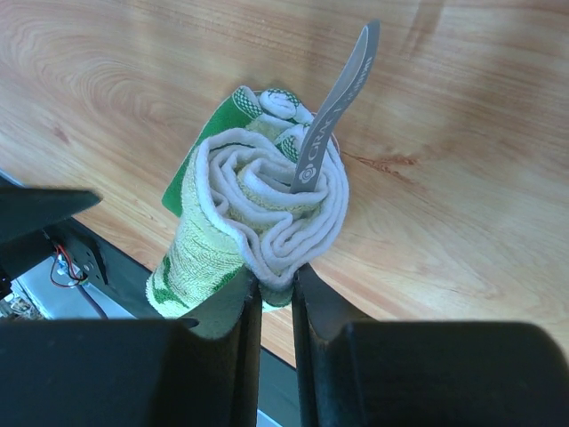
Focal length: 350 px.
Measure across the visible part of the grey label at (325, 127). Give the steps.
Physical span ≈ 6.1 cm
Endpoints: (295, 192), (377, 20)
Span in pixels = √((377 - 295)² + (192 - 20)²) = 191 px
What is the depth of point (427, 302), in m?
0.160
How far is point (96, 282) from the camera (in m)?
0.420
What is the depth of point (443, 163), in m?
0.121
